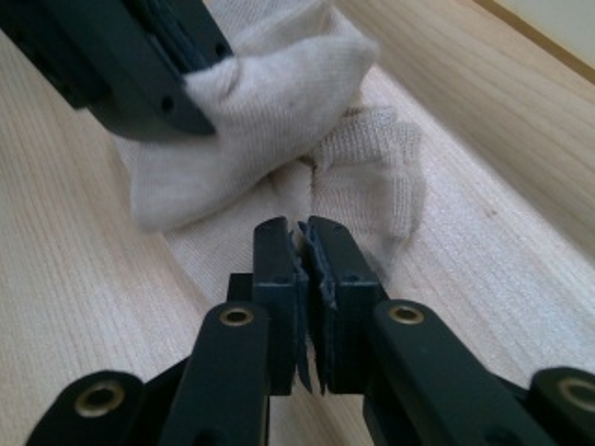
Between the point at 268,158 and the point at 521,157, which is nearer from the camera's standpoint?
the point at 268,158

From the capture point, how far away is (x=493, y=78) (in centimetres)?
13.8

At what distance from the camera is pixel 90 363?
0.370 feet

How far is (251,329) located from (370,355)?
0.068ft

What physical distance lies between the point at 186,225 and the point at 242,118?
0.037 meters

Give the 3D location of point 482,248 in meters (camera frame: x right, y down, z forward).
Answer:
(0.051, 0.007, 0.116)

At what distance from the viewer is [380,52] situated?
14.8cm

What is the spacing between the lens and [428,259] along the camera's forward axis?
0.381ft

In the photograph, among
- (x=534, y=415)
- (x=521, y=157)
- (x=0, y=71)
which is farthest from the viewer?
(x=0, y=71)

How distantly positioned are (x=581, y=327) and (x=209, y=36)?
112 millimetres

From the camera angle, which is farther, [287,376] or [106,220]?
[106,220]

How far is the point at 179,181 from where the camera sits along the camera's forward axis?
0.102m

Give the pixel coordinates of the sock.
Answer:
(279, 103)

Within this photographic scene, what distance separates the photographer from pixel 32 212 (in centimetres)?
13.6

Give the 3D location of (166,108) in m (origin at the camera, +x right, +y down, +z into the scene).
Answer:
(-0.026, -0.022, 0.077)

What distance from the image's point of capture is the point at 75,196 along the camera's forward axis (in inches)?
5.40

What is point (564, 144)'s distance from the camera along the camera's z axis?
126mm

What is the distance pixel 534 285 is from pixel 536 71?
0.073 meters
